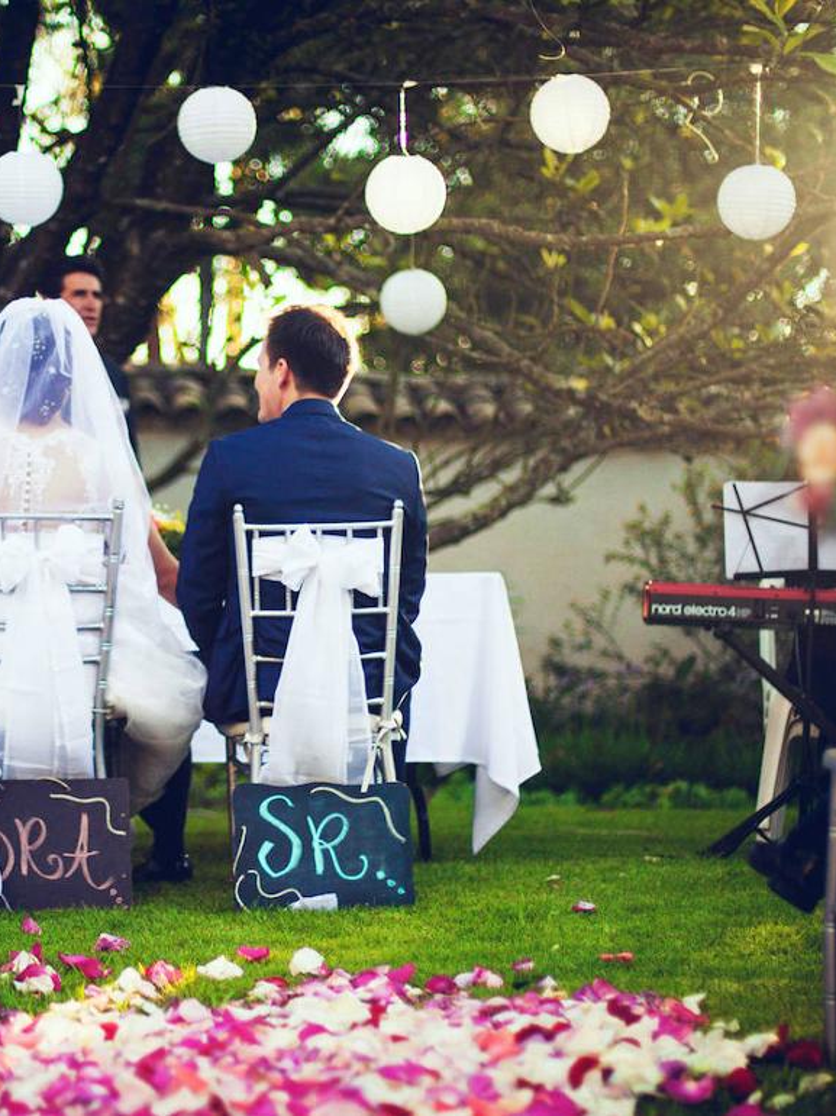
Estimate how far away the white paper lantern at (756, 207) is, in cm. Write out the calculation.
Opposite edges: (715, 202), (797, 202)
Real span ≈ 24.5 cm
Span in pixels = 797 - 715 = 82 px
Focal length ≈ 1710 px
Depth = focal length × real span / span in pixels = 1710 × 24.5 / 82 = 510.9 cm
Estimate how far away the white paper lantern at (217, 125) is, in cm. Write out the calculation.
Opposite edges: (176, 125), (257, 125)
Real span ≈ 25.6 cm
Span in pixels = 257 - 176 = 81 px
Depth = focal length × real span / span in pixels = 1710 × 25.6 / 81 = 540.4 cm
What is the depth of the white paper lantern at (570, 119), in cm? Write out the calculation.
Opposite edges: (570, 73), (570, 156)
Real span ≈ 25.0 cm
Span in pixels = 156 - 73 = 83 px
Depth = focal length × real span / span in pixels = 1710 × 25.0 / 83 = 515.1 cm
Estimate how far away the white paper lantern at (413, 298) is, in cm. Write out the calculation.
Opposite edges: (378, 302), (448, 302)
Real span ≈ 25.7 cm
Span in pixels = 448 - 378 = 70 px
Depth = focal length × real span / span in pixels = 1710 × 25.7 / 70 = 627.8 cm
